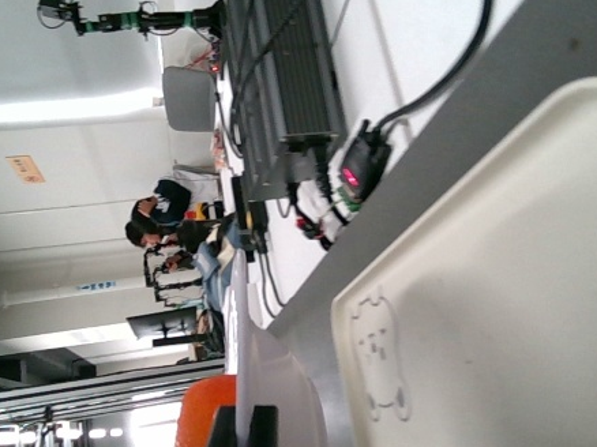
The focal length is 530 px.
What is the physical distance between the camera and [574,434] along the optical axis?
0.210 meters

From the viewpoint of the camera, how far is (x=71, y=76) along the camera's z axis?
3092 millimetres

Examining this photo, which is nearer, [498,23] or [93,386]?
[498,23]

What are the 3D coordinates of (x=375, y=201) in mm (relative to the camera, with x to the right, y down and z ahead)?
(57, -17, 403)

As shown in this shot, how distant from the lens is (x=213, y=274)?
1278mm

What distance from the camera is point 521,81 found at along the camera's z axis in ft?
0.760

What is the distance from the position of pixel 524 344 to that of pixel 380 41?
0.783ft

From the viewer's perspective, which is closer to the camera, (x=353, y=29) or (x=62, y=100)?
(x=353, y=29)

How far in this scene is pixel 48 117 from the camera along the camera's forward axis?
3310mm

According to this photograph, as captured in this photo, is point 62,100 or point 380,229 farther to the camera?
point 62,100

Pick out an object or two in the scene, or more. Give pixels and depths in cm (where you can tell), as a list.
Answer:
- tray (511,338): 24.5 cm
- thin plate (286,386): 17.1 cm
- orange (202,419)

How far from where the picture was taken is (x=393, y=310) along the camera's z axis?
377 millimetres

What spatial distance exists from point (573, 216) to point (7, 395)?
1442 millimetres

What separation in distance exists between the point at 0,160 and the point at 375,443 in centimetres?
383.6

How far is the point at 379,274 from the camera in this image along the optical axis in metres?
0.393

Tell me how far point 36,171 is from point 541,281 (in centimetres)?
409.3

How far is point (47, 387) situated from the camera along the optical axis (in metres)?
1.326

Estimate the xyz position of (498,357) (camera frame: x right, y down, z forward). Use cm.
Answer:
(9.7, 6.5, 25.7)
